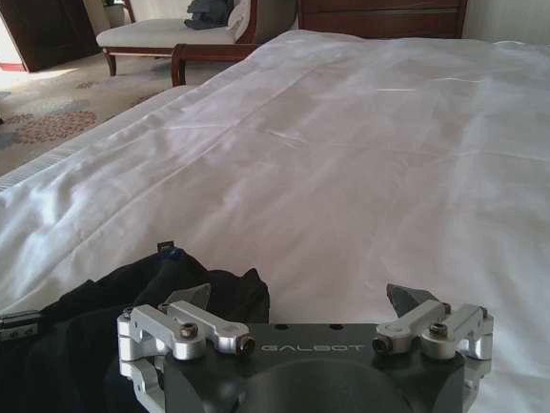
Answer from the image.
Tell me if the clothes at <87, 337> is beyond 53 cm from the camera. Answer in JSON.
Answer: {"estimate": false}
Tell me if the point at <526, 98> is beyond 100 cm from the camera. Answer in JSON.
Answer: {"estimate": false}
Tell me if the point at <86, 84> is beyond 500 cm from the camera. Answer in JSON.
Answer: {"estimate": false}
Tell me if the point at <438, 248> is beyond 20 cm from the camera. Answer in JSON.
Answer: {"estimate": true}
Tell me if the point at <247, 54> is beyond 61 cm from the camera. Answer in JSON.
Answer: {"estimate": true}
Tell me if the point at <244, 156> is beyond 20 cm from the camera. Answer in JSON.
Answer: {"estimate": true}
